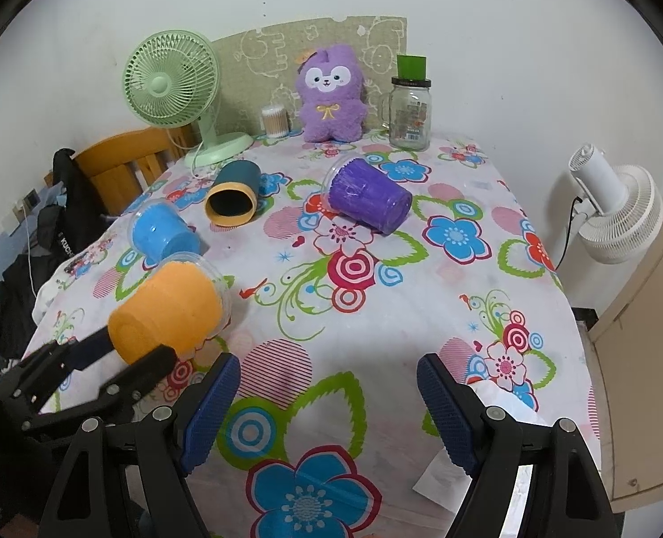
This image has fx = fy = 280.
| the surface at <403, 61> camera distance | 0.366 m |
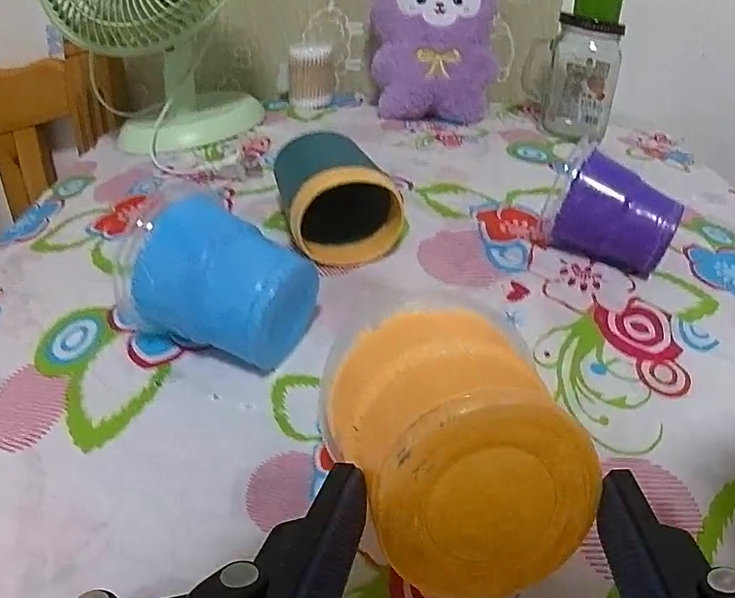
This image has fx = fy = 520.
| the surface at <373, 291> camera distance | 0.297 m |
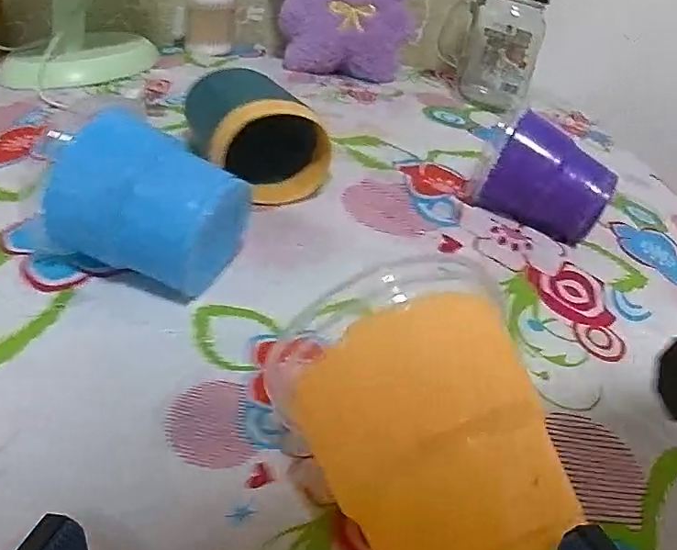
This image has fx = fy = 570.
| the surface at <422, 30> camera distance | 0.655 m |
